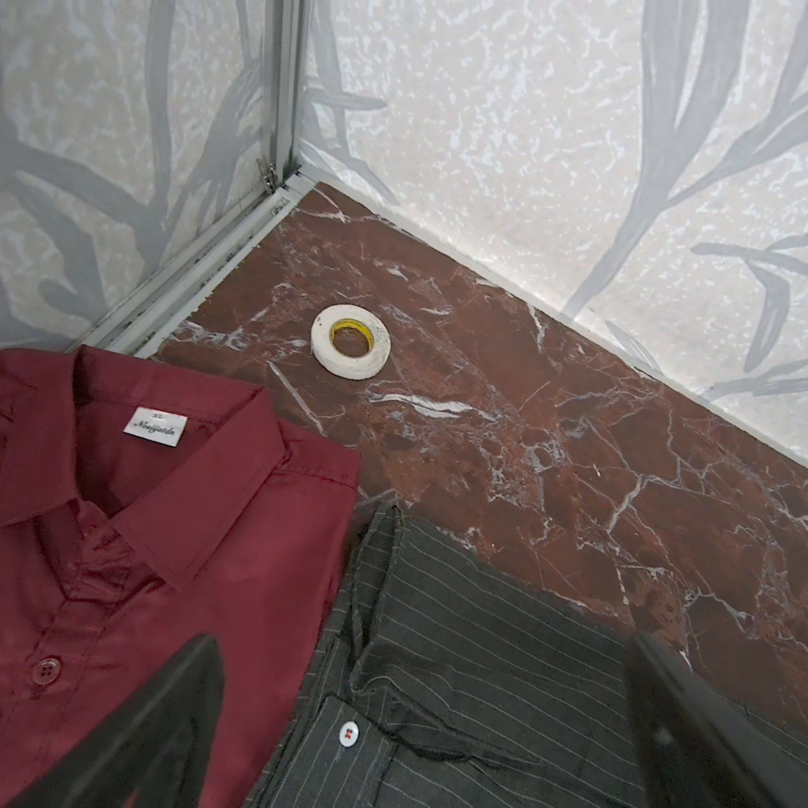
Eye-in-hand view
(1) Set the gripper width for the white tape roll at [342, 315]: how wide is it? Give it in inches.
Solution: Close to 2.9 in.
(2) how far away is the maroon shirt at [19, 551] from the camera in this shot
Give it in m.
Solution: Looks like 0.255 m.
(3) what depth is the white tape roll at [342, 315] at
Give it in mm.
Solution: Somewhere near 429 mm.
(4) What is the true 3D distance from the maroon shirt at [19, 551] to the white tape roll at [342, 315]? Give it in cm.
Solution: That's roughly 27.8 cm.
